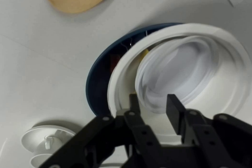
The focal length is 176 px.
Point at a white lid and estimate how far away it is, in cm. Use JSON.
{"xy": [180, 69], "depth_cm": 20.6}
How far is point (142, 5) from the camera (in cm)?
20.7
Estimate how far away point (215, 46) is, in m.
0.178
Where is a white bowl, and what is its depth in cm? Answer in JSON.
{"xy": [224, 95], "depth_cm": 20.9}
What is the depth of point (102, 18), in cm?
21.4
